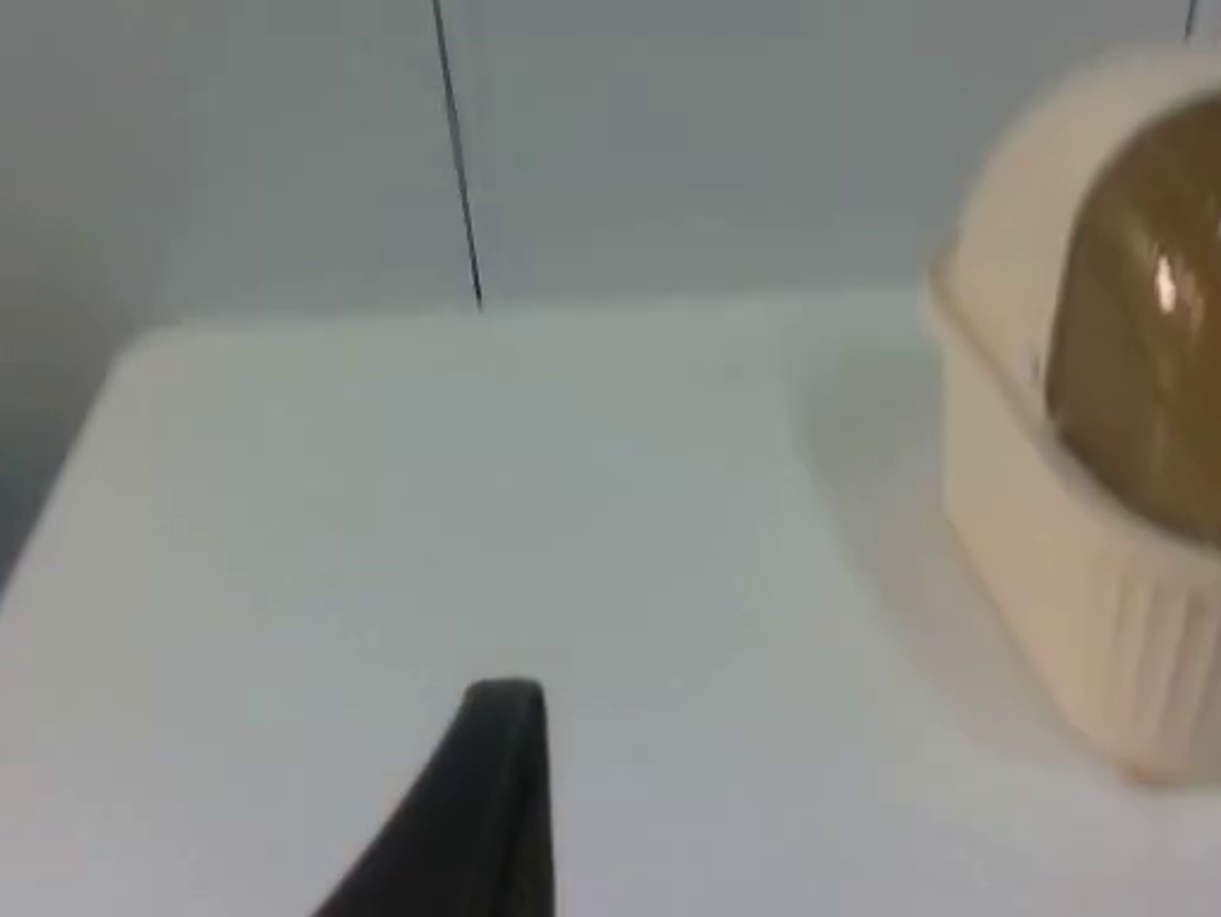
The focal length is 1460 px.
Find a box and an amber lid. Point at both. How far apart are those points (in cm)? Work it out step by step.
Box: pixel (1112, 585), depth ≈ 50.9 cm
Amber lid: pixel (1219, 331), depth ≈ 50.0 cm
Difference across the image ≈ 9.3 cm
Depth difference = 50.9 − 50.0 = 0.9 cm
Straight-line distance = √(difference across the image² + depth difference²) = √(9.3² + 0.9²) = 9.3 cm
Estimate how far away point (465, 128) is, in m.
0.82
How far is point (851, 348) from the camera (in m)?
0.82
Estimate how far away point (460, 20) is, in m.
0.78
